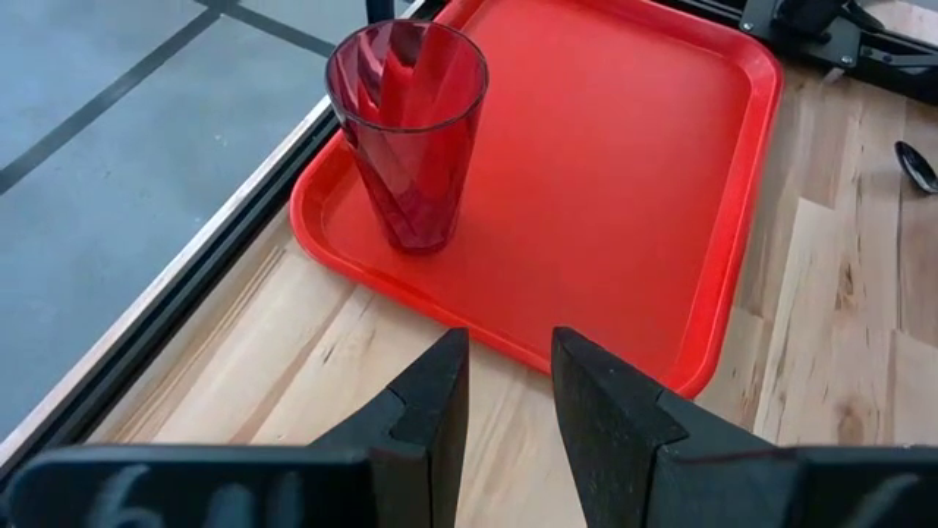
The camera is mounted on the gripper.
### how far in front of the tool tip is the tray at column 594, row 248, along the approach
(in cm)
28.9 centimeters

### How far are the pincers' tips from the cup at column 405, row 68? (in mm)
246 millimeters

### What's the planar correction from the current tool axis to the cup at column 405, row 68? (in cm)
left by 5.4 centimeters, up by 7.2 centimeters

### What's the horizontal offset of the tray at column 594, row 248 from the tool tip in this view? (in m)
right by 0.092 meters

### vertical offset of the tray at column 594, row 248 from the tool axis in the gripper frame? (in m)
down by 0.066 meters

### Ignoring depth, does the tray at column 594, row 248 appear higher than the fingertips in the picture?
yes

